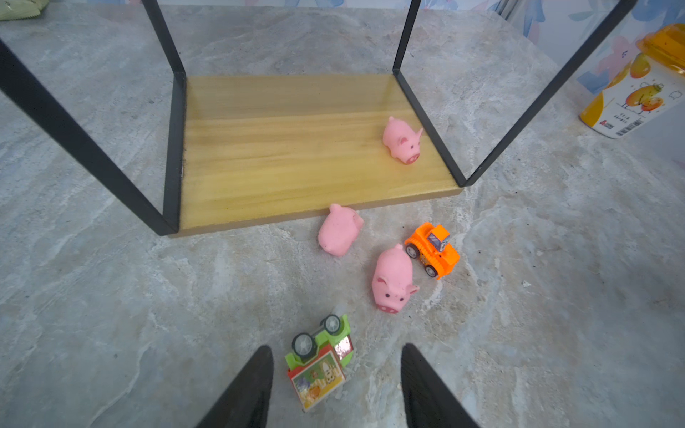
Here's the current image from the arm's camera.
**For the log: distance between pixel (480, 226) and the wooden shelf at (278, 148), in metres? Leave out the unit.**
0.226

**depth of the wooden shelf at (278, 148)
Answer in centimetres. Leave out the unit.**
25.0

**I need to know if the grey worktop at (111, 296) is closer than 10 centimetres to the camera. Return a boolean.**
False

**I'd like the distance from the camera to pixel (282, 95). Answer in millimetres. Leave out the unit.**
292

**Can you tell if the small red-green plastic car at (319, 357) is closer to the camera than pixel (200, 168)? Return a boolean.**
True

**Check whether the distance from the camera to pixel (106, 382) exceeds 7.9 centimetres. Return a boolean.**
True

